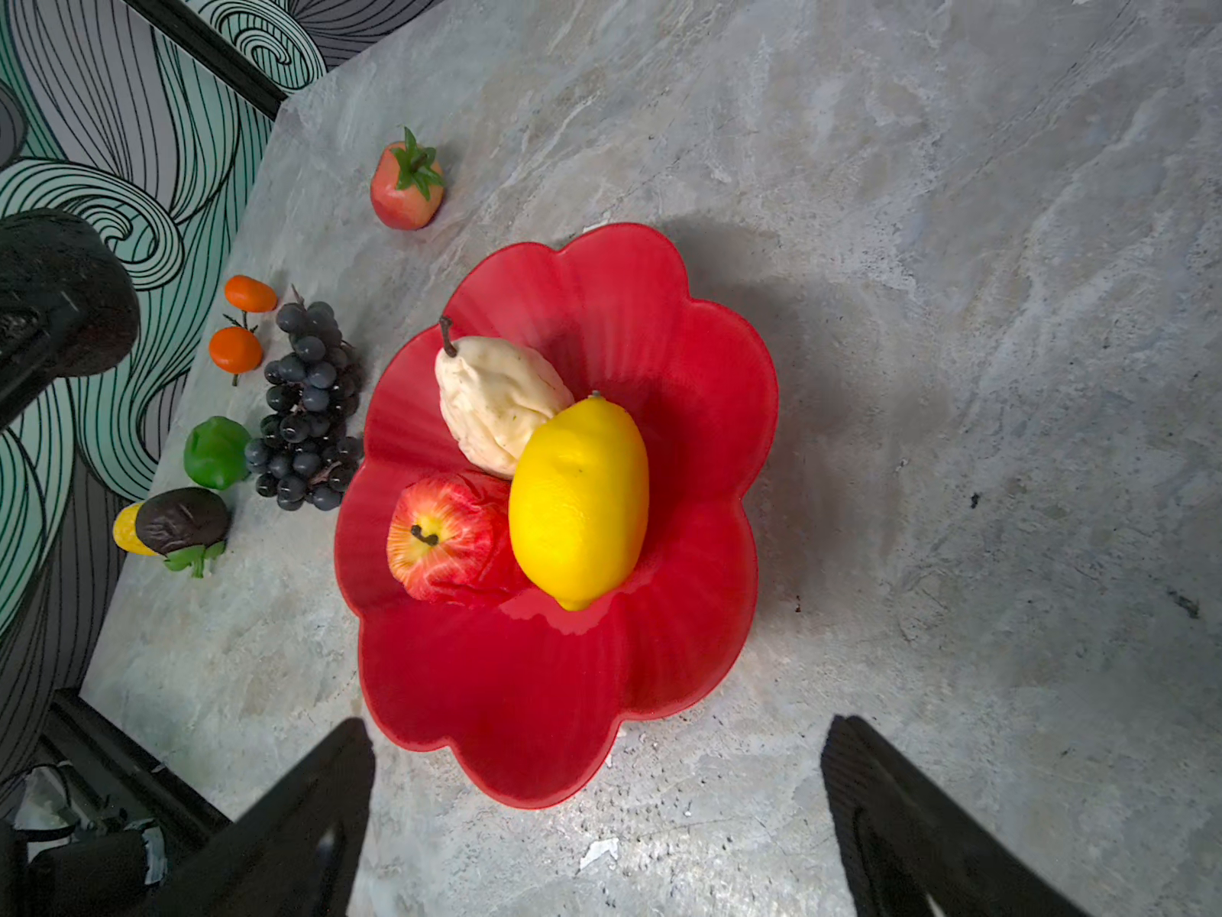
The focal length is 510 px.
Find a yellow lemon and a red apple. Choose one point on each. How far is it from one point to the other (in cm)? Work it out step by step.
Yellow lemon: at (578, 491), depth ≈ 22.0 cm
Red apple: at (450, 555), depth ≈ 24.0 cm
Difference in the image plane ≈ 6.7 cm
Depth difference = 24.0 - 22.0 = 2.0 cm
Distance = √(difference in the image plane² + depth difference²) = √(6.7² + 2.0²) = 7.0 cm
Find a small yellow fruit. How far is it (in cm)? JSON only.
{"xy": [125, 526], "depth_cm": 46.2}
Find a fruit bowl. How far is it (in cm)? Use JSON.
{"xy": [517, 682], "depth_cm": 25.3}
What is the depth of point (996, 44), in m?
0.247
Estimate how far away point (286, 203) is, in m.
0.602
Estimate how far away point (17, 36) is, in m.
0.530
